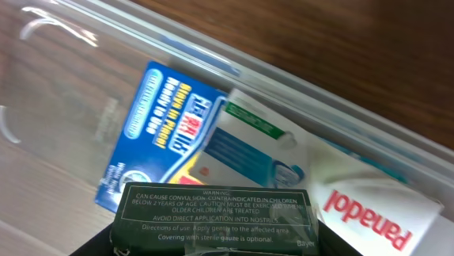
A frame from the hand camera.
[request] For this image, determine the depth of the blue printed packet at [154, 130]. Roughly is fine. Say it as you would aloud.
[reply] Fifteen centimetres.
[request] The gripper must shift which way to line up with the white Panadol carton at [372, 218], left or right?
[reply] Right.
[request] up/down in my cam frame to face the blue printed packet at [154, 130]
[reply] Up.
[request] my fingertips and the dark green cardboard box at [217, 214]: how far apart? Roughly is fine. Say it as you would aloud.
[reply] Two centimetres.
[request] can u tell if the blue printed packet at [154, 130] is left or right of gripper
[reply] Left.
